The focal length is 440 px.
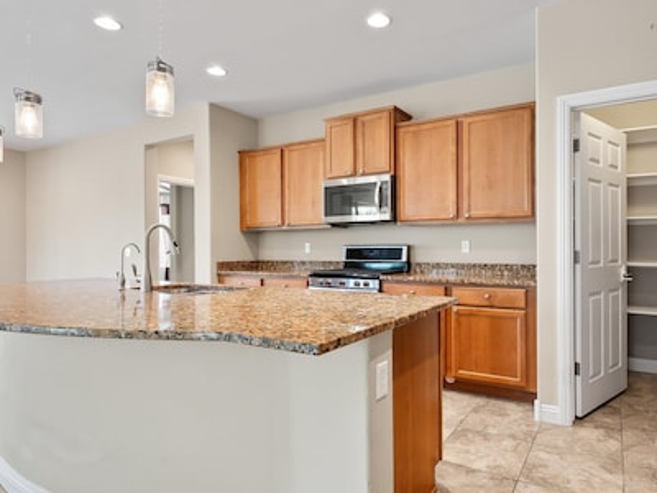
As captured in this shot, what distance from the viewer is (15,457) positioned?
211 cm

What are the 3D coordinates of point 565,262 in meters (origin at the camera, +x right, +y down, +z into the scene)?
(1.50, 0.10, 2.65)

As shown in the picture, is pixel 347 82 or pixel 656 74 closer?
pixel 656 74

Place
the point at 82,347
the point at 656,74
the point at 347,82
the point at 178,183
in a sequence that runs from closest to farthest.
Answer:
the point at 82,347, the point at 656,74, the point at 347,82, the point at 178,183

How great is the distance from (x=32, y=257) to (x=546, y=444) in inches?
302

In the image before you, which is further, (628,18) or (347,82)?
(347,82)

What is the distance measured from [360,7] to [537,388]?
2.77 metres

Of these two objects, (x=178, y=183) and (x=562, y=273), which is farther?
(x=178, y=183)

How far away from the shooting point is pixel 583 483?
197 centimetres

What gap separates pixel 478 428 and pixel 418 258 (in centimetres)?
186

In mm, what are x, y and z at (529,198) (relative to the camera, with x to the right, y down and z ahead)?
(1581, -379, 3310)

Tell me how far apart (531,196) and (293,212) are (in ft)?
8.03

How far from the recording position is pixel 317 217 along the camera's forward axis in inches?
182

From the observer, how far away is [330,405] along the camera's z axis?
1415mm

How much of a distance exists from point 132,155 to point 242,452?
505cm

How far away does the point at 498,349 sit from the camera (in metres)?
3.11

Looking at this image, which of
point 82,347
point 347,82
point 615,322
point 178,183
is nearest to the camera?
point 82,347

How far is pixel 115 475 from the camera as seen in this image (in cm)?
175

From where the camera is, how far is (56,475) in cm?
191

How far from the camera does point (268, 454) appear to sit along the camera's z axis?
1545 mm

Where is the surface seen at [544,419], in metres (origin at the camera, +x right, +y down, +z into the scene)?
(1.41, 1.12, 2.72)

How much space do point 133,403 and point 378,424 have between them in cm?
93

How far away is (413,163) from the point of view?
3.94m
